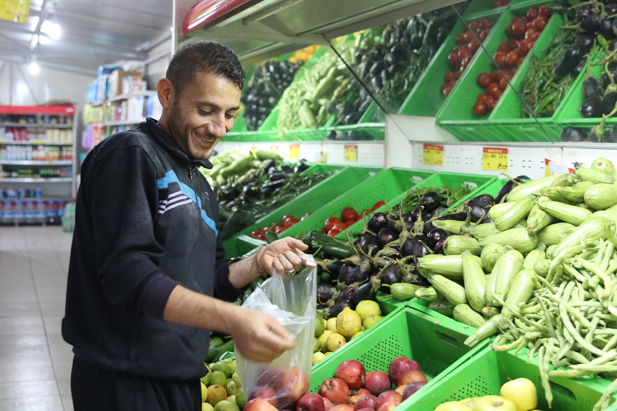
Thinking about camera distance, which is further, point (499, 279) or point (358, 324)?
point (358, 324)

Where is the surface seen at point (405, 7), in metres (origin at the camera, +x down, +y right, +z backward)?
(-1.07, 0.53, -2.63)

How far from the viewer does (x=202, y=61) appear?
1352mm

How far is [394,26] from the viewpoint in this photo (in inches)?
112

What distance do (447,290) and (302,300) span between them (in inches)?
22.5

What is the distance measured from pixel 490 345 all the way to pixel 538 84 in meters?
1.56

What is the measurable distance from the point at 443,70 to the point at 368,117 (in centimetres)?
96

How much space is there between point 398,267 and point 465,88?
4.60 feet

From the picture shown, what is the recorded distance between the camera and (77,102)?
15.3m

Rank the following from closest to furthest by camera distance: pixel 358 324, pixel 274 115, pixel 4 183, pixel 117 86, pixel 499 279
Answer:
pixel 499 279 → pixel 358 324 → pixel 274 115 → pixel 117 86 → pixel 4 183

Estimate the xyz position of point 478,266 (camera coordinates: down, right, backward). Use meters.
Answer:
(0.24, 0.66, -1.88)

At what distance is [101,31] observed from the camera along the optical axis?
9.74m

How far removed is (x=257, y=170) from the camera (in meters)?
5.30

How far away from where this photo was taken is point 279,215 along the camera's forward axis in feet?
13.3

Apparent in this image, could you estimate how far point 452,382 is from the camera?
1.52m

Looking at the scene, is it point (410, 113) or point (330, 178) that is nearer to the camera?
point (410, 113)

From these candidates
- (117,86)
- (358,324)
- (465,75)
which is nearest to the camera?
(358,324)

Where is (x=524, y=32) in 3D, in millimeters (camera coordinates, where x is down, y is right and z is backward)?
(-890, 1112, -2492)

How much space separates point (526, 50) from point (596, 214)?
114 centimetres

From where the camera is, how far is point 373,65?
11.0 ft

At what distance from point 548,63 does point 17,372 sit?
4.35 meters

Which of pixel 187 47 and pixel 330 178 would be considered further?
pixel 330 178

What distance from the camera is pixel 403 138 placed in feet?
12.3
